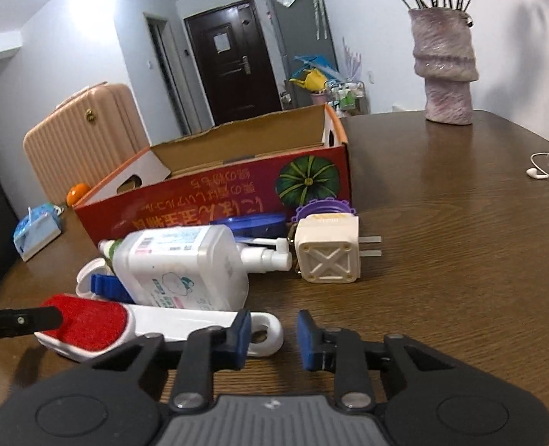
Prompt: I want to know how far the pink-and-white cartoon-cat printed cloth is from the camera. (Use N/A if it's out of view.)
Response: N/A

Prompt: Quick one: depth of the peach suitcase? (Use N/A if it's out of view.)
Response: Maybe 52.0 cm.

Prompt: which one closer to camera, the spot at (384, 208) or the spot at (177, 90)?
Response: The nearer one is the spot at (384, 208).

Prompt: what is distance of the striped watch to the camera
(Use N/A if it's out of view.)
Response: N/A

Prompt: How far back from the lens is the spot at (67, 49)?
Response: 199.3 cm or so.

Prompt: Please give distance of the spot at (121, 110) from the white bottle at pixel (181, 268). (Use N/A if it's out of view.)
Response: That's roughly 55.0 cm.

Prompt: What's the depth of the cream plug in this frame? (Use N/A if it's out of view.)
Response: Maybe 18.5 cm.

